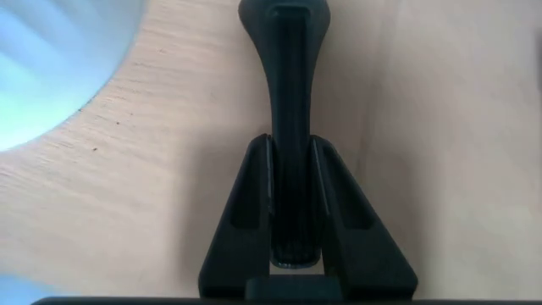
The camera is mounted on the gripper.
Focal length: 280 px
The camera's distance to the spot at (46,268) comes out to 140 mm.
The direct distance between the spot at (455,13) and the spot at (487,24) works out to 17 mm.
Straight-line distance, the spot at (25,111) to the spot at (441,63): 213 mm.
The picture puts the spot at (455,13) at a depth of 154 mm.
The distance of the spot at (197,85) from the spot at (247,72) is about 27 mm.
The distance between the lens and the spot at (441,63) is 143 mm.
